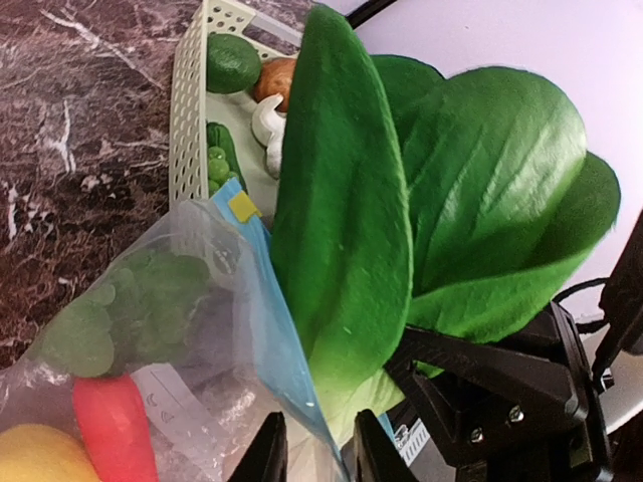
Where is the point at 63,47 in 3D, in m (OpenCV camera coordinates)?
(-0.236, -0.185, 0.231)

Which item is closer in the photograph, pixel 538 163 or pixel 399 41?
pixel 538 163

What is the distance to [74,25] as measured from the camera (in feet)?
0.789

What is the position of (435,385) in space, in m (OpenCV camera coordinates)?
(0.051, 0.059, 0.129)

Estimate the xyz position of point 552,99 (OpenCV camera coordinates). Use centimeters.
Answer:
(6.7, -4.0, 7.5)

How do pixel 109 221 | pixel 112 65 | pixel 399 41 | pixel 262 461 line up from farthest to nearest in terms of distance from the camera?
pixel 399 41
pixel 112 65
pixel 109 221
pixel 262 461

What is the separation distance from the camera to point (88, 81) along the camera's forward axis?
24.8 centimetres

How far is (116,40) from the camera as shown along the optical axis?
0.899 ft

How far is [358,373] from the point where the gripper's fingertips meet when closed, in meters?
0.028

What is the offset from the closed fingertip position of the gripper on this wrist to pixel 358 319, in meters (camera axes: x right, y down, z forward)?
(0.012, -0.030, 0.012)

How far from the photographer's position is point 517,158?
0.273 feet

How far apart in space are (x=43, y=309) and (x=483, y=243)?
263mm

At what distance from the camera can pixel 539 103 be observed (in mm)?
77

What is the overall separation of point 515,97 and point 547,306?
0.110m

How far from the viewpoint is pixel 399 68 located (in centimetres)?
11.6

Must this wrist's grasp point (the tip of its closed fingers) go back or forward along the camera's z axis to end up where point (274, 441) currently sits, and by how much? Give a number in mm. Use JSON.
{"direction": "back", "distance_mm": 17}

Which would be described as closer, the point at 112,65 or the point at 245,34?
the point at 112,65

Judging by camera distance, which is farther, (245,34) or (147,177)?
(245,34)

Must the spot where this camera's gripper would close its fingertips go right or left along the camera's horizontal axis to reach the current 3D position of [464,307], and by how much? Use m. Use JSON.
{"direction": "right", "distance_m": 0.045}

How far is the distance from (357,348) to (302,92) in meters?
0.083

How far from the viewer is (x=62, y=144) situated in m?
0.223

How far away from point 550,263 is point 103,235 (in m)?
0.278

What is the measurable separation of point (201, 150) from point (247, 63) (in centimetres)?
15.4

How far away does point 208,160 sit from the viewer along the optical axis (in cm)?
27.7

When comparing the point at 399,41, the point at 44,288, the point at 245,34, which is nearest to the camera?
the point at 44,288

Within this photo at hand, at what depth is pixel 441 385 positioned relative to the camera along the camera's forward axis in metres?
0.130

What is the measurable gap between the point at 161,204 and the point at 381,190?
0.243 m
